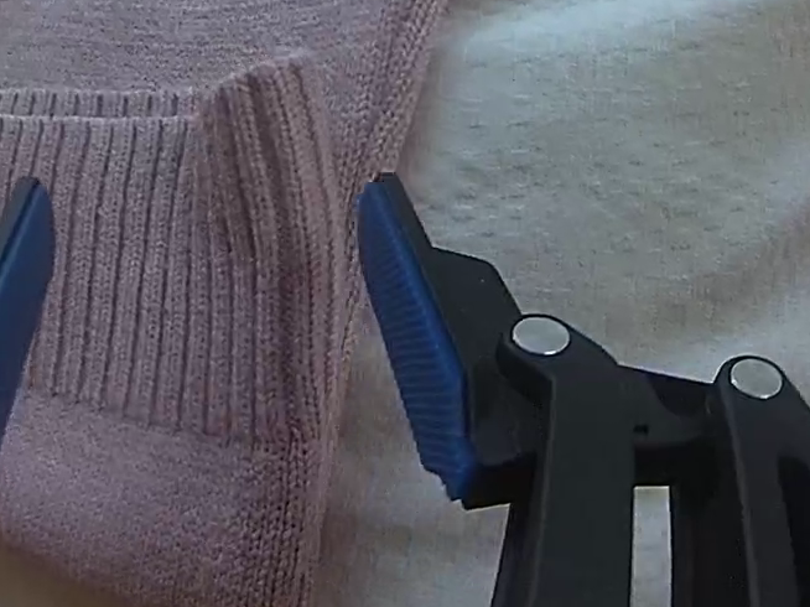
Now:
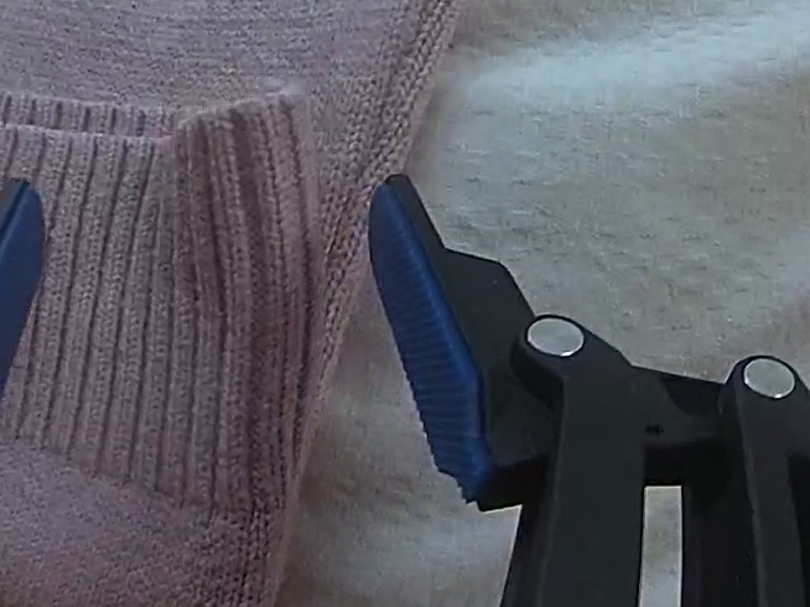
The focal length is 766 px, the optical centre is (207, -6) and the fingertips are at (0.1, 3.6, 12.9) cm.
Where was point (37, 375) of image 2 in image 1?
[93, 342]
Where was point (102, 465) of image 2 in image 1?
[154, 416]
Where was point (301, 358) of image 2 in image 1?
[327, 294]
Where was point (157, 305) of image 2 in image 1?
[197, 262]
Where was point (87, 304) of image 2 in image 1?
[134, 271]
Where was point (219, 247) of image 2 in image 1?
[246, 198]
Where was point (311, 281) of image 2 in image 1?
[331, 225]
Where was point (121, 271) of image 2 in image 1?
[164, 237]
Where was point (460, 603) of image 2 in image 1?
[494, 530]
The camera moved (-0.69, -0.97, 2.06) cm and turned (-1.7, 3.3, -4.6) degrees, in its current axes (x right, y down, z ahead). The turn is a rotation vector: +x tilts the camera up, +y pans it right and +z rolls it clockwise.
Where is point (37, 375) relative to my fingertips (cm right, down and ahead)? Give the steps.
In image 1: (93, 342)
Lens distortion: too large to triangulate
Depth ~ 15.8 cm
Right of the camera ~ -3.9 cm
Down from the camera ~ 8.8 cm
From the fingertips = (right, down, depth) - fingertips = (-3.9, 8.8, 15.8) - (0.1, 3.6, 12.9) = (-4.0, 5.2, 2.9) cm
Between the fingers? no
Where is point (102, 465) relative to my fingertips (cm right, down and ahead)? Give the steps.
In image 1: (154, 416)
Lens distortion: too large to triangulate
Depth ~ 14.3 cm
Right of the camera ~ -2.3 cm
Down from the camera ~ 10.3 cm
From the fingertips = (right, down, depth) - fingertips = (-2.3, 10.3, 14.3) - (0.1, 3.6, 12.9) = (-2.4, 6.7, 1.4) cm
Between the fingers? no
